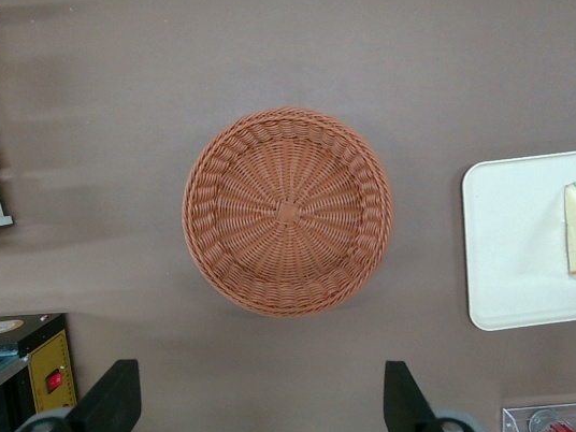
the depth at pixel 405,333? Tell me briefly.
0.653 m.
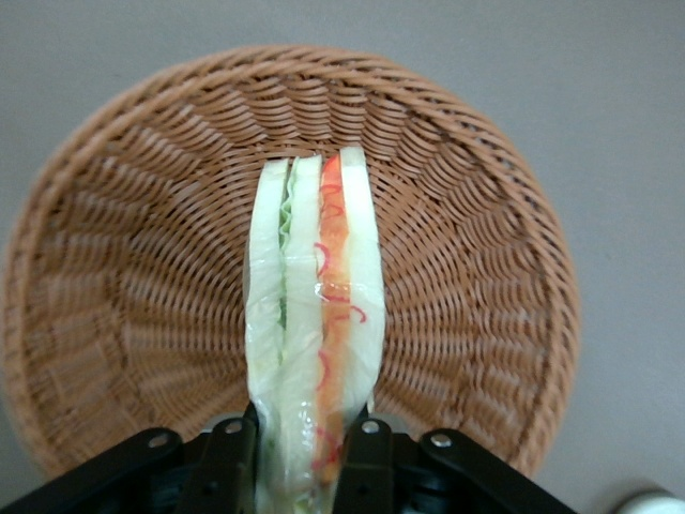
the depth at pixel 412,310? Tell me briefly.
0.249 m.
